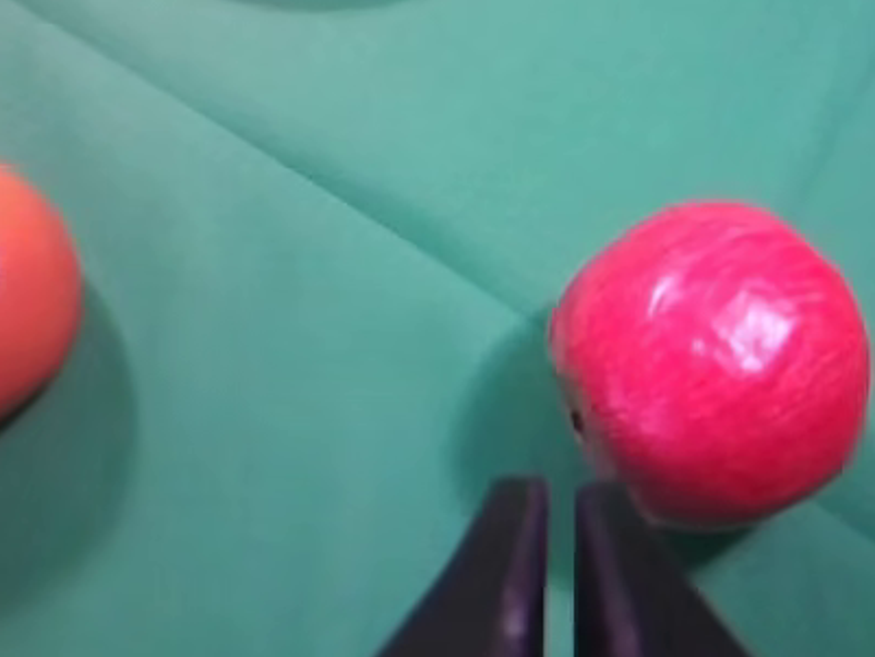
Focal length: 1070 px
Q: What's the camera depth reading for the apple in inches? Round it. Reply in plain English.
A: 9 inches or so.
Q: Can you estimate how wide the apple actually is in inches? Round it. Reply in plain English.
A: Approximately 3 inches.
